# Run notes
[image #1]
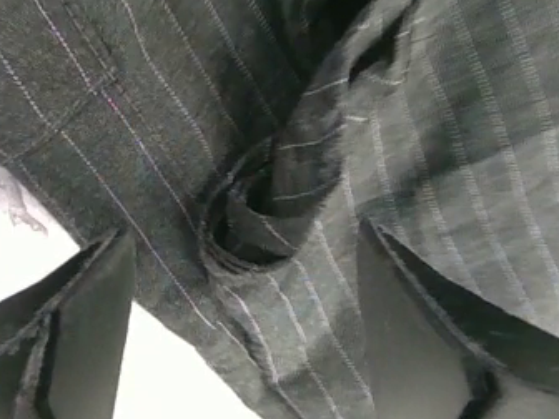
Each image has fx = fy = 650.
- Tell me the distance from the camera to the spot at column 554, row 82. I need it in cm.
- Maybe 17.0 cm.
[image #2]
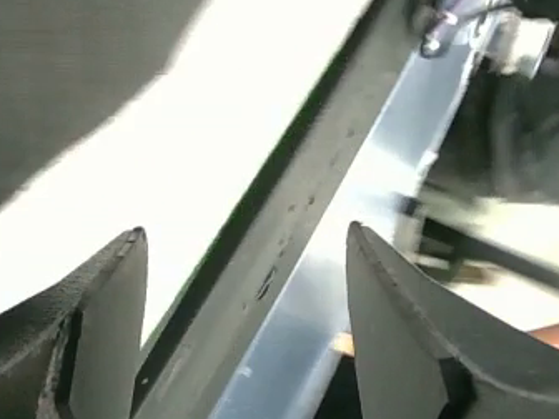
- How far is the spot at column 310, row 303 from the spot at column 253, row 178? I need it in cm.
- It's about 26.3 cm.
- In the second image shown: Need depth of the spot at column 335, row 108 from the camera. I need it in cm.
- That's 41.1 cm.
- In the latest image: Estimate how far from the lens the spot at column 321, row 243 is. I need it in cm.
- Around 52.6 cm.
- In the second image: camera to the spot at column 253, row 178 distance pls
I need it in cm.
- It's about 33.3 cm away.
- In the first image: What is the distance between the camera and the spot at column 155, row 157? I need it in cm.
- Close to 14.6 cm.
